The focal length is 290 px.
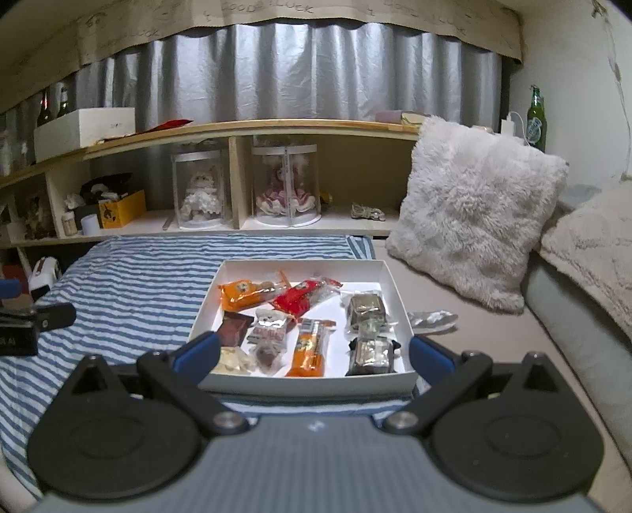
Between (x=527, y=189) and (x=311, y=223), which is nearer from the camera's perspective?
(x=527, y=189)

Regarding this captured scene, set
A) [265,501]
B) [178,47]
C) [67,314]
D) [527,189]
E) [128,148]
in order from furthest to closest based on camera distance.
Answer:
[178,47] → [128,148] → [527,189] → [67,314] → [265,501]

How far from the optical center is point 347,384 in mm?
345

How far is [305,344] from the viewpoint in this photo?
1.347ft

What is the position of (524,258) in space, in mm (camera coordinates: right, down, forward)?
(431, -18, 494)

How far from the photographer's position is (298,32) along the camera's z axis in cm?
77.6

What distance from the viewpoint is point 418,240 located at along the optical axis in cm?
62.6

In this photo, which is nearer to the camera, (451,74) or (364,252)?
(364,252)

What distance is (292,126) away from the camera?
648mm

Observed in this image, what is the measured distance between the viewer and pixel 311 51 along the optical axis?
0.818 meters

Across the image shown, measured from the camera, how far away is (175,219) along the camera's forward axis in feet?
2.806

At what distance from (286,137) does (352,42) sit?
48.4 cm

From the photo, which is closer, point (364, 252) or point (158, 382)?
point (158, 382)

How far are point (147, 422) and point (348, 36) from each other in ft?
3.681

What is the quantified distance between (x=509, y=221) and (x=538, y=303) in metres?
0.193

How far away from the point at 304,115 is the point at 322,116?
0.211ft

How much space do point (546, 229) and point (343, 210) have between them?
62.1 cm

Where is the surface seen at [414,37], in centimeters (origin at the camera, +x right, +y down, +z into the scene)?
(35.3, -82.7, 77.1)

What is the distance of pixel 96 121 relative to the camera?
628mm

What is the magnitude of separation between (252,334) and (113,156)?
1.028m

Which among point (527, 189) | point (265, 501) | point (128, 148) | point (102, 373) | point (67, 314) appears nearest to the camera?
point (265, 501)

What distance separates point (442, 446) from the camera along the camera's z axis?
45 mm

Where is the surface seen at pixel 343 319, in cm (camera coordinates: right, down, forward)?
(4.8, 8.9, 49.9)
